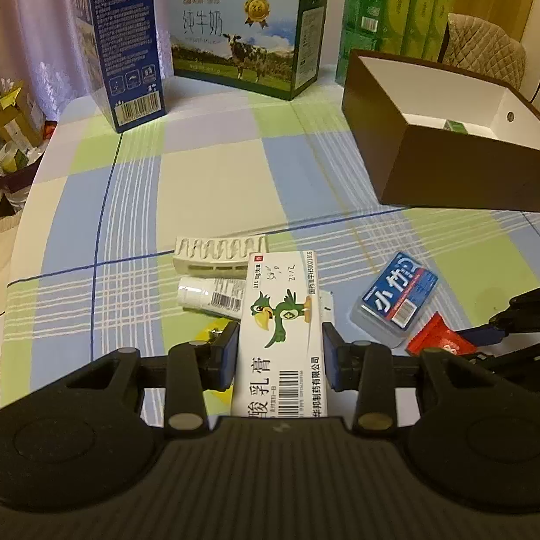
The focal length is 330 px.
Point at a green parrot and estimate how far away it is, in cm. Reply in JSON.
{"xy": [288, 309], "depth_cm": 15.1}
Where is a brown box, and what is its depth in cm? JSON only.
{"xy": [512, 162], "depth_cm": 32.5}
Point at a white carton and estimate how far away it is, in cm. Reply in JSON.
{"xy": [278, 380], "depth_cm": 12.5}
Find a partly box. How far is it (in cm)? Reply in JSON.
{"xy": [251, 36], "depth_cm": 46.2}
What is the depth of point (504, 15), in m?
0.590
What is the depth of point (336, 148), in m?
0.454
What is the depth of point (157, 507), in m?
0.036
